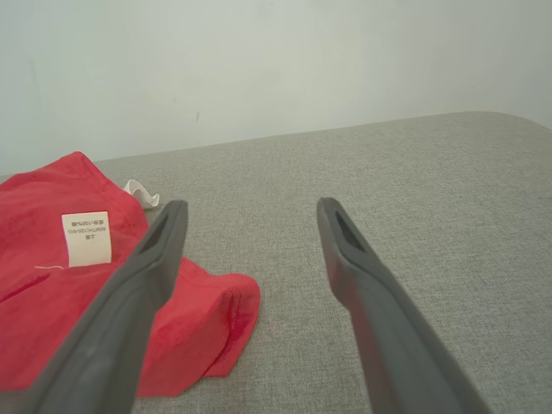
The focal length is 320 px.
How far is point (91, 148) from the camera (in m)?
0.638
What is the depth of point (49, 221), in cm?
20.8
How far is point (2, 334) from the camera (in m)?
0.155
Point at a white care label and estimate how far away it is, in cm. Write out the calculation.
Position in the image: (85, 225)
Opposite edges: (84, 213), (89, 264)
Span in pixels = sqrt((89 - 84)**2 + (264 - 213)**2) = 51 px
Physical span ~ 3.2 cm
Distance = focal length * physical span / span in pixels = 320 * 3.2 / 51 = 20.1 cm
